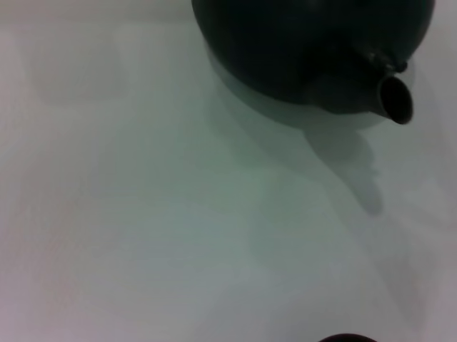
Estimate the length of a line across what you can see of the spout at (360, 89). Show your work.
Actual size ≈ 2.2 cm
Opposite edges: (357, 112), (365, 60)
Size in pixels = sqrt((365 - 357)^2 + (112 - 60)^2) = 53 px
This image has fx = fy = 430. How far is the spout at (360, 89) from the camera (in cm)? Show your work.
Distance from the camera = focal length * actual size / size in pixels = 430 * 2.2 / 53 = 17.8 cm
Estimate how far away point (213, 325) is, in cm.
20.7
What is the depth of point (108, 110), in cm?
24.6
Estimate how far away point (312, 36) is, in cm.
20.2
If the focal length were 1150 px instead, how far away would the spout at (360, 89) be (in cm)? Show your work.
Distance from the camera = focal length * actual size / size in pixels = 1150 * 2.2 / 53 = 47.7 cm
